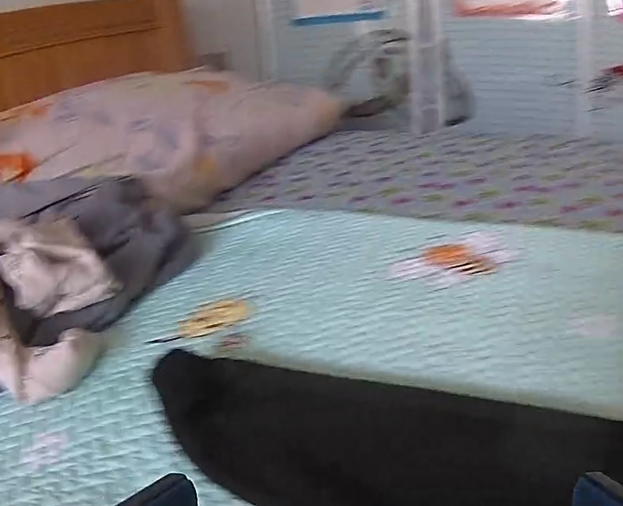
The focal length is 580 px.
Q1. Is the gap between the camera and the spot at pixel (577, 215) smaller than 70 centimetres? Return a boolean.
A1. false

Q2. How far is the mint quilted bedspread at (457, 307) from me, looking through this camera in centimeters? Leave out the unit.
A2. 62.2

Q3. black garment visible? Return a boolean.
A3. true

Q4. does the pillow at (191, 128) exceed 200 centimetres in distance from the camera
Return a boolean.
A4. false

